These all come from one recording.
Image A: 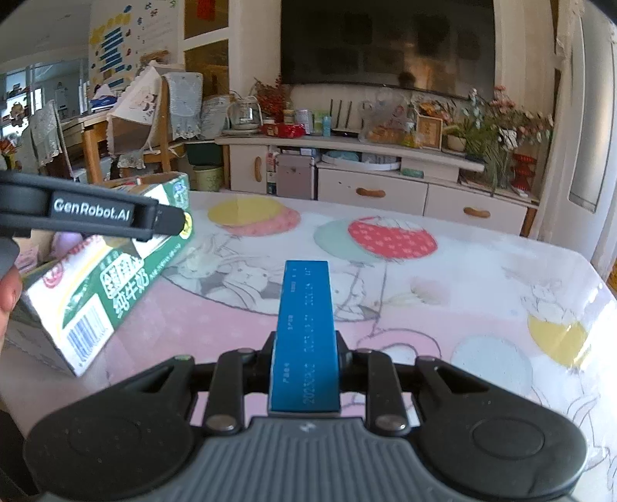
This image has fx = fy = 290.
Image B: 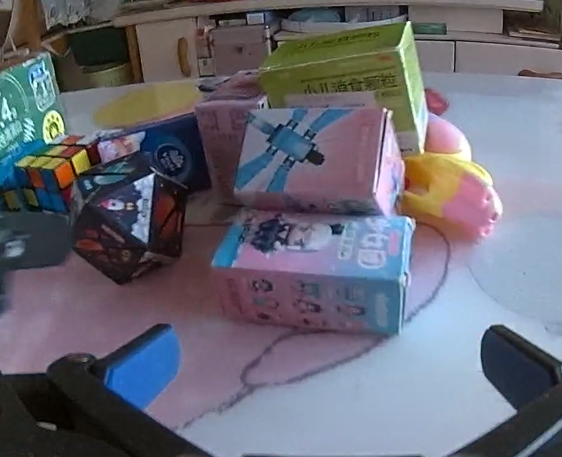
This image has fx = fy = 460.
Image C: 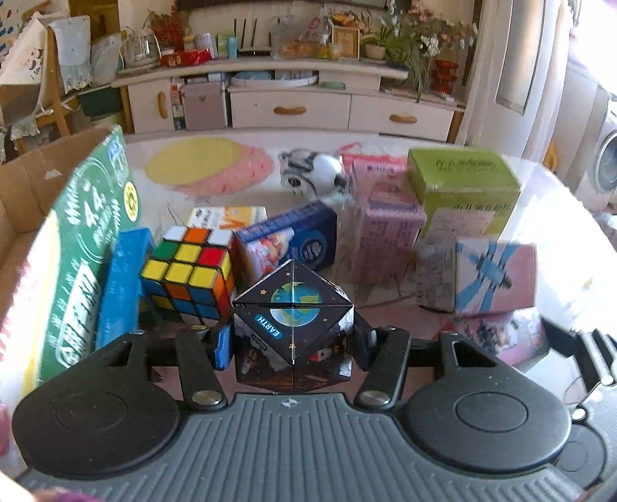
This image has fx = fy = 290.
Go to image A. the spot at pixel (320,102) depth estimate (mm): 1380
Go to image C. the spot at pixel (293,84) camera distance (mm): 1041
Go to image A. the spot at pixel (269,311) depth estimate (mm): 281
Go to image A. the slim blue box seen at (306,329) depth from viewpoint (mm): 105
